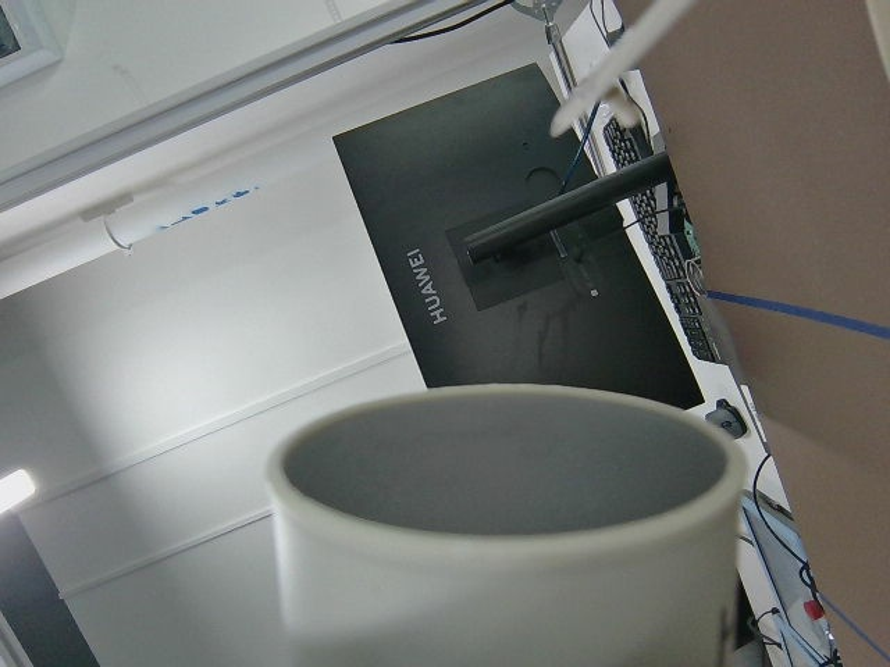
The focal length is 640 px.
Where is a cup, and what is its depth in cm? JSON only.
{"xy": [498, 524], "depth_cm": 15.3}
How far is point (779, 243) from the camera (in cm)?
53.8
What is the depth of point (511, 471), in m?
0.15
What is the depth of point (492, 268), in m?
0.84
